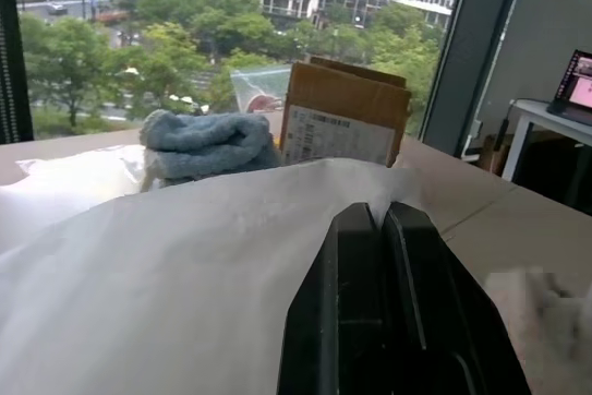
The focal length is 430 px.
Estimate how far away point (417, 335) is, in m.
0.060
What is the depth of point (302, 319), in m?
0.064
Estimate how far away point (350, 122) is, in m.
0.396
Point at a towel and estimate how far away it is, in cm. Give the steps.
Pixel: (189, 147)
Opposite edges: (147, 150), (268, 130)
Apparent size = √((268 - 147)² + (150 - 130)²) = 123 px
True size ≈ 11.4 cm
Distance = focal length × true size / apparent size = 430 × 11.4 / 123 = 39.9 cm
